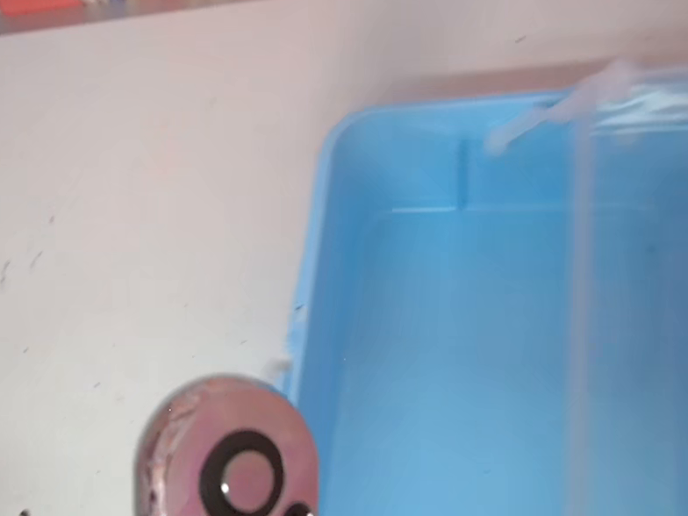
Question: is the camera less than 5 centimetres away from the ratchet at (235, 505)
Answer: No.

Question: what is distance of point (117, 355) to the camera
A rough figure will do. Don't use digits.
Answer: Thirty-four centimetres.

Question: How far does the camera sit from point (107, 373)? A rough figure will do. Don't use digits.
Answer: Thirty-three centimetres.

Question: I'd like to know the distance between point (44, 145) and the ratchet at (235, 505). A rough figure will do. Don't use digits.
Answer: Forty-two centimetres.

